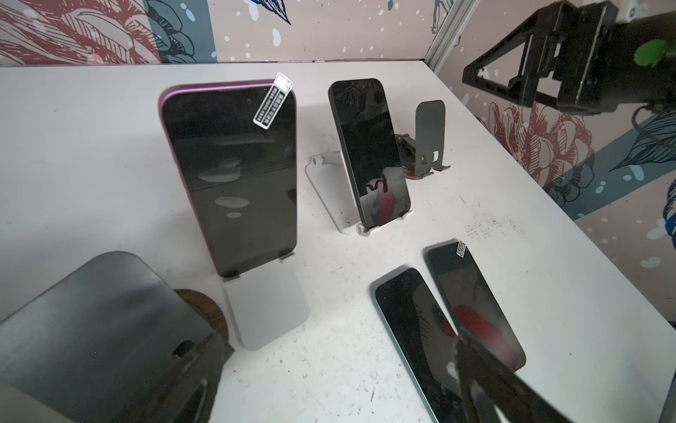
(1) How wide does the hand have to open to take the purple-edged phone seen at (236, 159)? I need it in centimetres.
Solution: 7.0 cm
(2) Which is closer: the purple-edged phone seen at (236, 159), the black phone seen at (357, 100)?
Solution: the purple-edged phone
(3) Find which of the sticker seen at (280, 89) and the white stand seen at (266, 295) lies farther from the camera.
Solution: the white stand
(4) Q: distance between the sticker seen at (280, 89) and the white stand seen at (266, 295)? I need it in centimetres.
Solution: 18.1 cm
